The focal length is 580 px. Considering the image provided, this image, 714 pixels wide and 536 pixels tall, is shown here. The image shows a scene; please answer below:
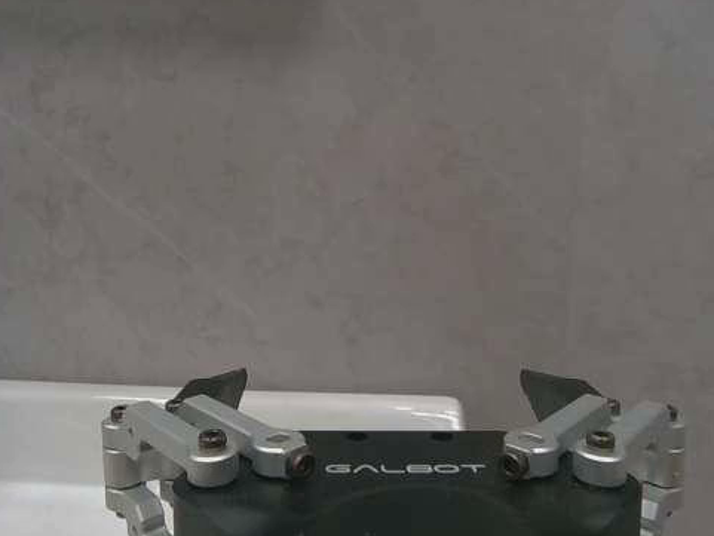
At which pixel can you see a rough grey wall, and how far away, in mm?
[364, 110], 386 mm

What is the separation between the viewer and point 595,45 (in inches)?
14.93

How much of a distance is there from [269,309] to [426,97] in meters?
0.182

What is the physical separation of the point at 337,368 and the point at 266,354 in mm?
52

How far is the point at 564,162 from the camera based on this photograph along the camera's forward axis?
392 mm

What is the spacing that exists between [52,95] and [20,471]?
0.258 m

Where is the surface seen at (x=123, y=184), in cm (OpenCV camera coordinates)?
(-16.1, -5.8, 39.4)

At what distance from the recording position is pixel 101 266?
0.403m

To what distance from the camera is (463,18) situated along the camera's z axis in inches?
14.82

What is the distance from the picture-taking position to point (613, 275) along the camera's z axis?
404mm

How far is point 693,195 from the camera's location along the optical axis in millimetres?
395

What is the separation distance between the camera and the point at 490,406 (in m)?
0.420

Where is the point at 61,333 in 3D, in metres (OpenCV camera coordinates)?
(-0.211, 0.047, 0.411)

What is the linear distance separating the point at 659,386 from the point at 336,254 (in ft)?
0.829

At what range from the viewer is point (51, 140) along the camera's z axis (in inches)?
15.32
